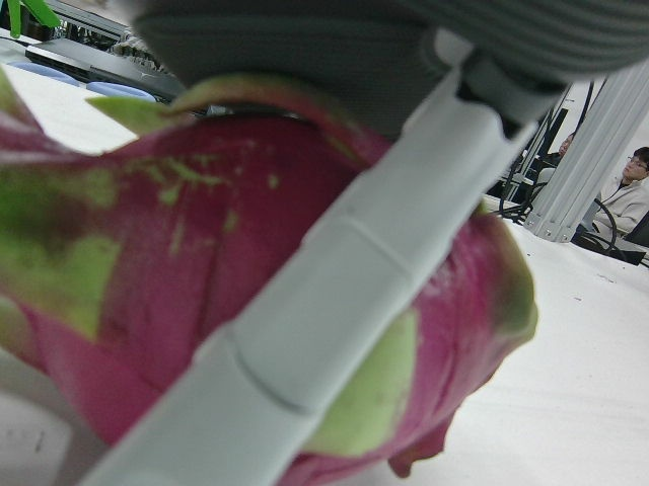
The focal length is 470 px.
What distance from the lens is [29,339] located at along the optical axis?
0.10 meters

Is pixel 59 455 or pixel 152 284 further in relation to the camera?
pixel 59 455

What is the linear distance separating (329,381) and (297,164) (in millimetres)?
36

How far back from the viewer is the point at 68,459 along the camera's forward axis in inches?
4.80

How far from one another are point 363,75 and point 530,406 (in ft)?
0.68

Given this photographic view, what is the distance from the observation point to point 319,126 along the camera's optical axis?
88 mm

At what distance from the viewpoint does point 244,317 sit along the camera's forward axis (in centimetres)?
6.9

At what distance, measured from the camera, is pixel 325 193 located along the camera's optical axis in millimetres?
79

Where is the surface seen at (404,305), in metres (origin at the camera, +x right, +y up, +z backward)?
(0.012, -0.010, -0.071)

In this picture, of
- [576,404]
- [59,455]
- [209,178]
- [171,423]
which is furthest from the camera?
[576,404]

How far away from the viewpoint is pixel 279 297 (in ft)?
0.22

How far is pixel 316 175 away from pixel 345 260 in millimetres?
20

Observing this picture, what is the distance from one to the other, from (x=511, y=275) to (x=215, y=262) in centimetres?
6.3

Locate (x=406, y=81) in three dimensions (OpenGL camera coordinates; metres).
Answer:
(0.015, 0.031, -0.090)

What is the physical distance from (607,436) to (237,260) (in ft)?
0.80

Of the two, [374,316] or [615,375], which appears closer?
[374,316]

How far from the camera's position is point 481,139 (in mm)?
71

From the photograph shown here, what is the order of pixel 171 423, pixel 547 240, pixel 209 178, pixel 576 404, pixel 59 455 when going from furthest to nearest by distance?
pixel 547 240 > pixel 576 404 > pixel 59 455 > pixel 209 178 > pixel 171 423

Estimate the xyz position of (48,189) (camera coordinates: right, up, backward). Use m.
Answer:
(-0.050, 0.009, -0.084)

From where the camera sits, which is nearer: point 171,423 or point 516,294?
point 171,423

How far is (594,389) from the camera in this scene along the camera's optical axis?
0.917 ft

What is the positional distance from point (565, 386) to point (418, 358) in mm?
229

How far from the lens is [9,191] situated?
0.08m
